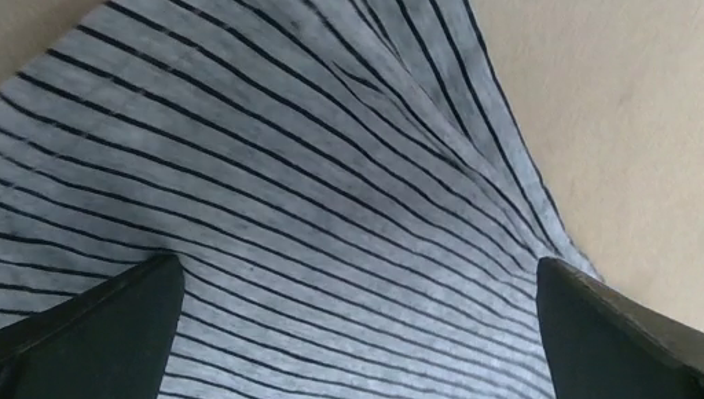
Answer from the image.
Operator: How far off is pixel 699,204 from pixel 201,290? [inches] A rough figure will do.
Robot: About 7 inches.
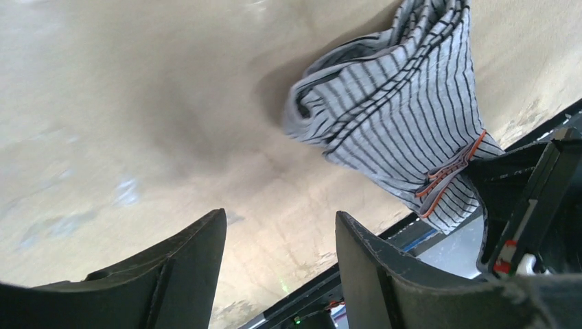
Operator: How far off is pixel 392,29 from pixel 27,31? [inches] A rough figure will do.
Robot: About 6 inches.
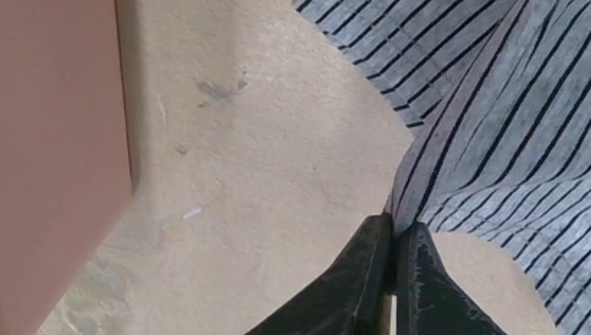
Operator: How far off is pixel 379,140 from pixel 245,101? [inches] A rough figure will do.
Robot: About 2 inches.
